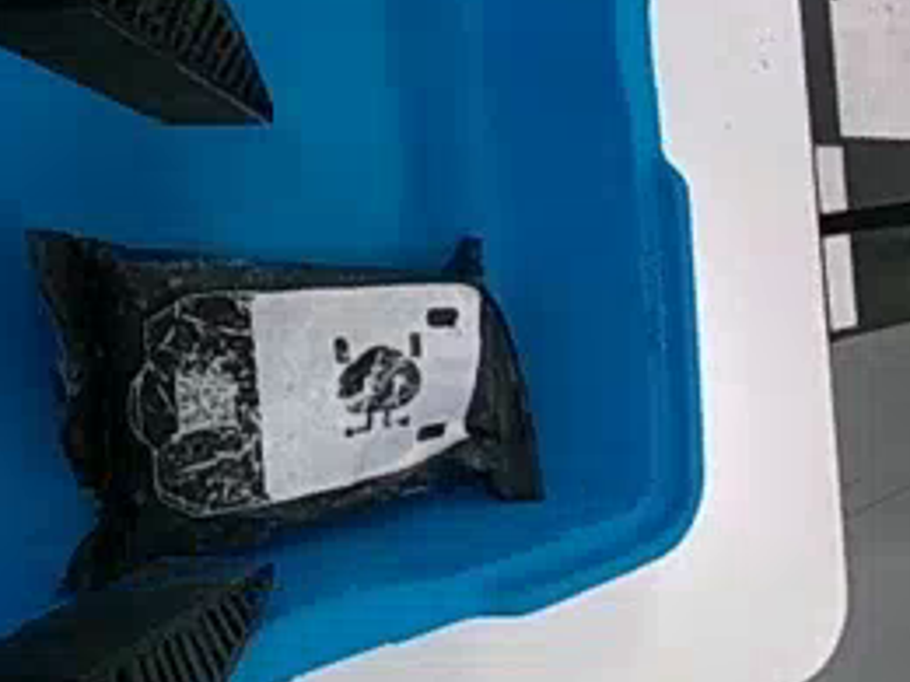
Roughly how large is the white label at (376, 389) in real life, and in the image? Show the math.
True span ~ 6.2 cm
Edge pixels: (261, 399), (474, 381)
Span in the image = sqrt((474 - 261)**2 + (399 - 381)**2) = 214 px
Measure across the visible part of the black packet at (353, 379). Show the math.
True span ~ 12.2 cm
Edge pixels: (67, 409), (516, 362)
Span in the image = sqrt((516 - 67)**2 + (409 - 362)**2) = 451 px
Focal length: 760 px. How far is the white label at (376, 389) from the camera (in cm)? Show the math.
Depth = focal length * true span / span in the image = 760 * 6.2 / 214 = 22.0 cm
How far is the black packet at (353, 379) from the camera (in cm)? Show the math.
Depth = focal length * true span / span in the image = 760 * 12.2 / 451 = 20.6 cm
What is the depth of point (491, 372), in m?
0.236
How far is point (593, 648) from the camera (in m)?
0.313
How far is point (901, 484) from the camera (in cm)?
180.2
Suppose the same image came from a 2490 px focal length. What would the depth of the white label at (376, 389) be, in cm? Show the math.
Depth = focal length * true span / span in the image = 2490 * 6.2 / 214 = 72.1 cm
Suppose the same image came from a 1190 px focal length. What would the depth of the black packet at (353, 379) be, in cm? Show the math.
Depth = focal length * true span / span in the image = 1190 * 12.2 / 451 = 32.2 cm
